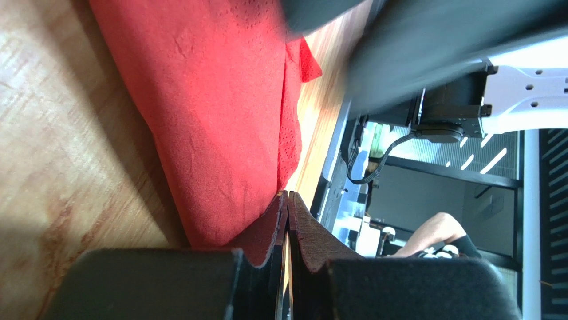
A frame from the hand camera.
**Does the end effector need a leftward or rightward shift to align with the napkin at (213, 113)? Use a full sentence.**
To center on the napkin at (213, 113), the arm must translate left.

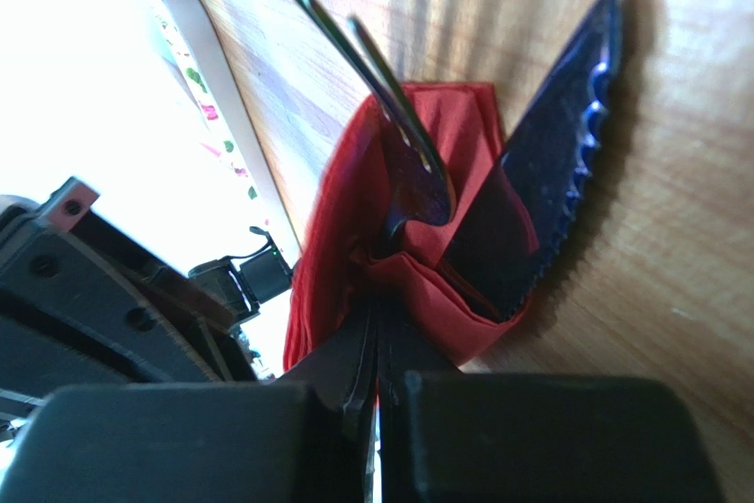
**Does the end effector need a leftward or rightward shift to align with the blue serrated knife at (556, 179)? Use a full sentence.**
To center on the blue serrated knife at (556, 179), the arm must translate right.

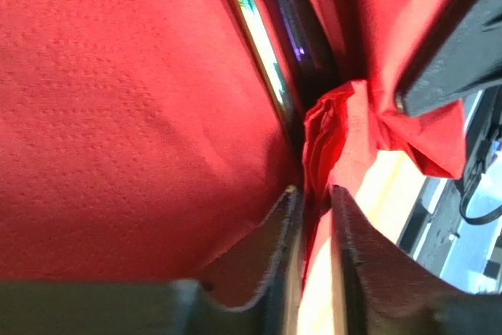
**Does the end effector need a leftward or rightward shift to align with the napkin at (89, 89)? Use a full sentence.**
To center on the napkin at (89, 89), the arm must translate left.

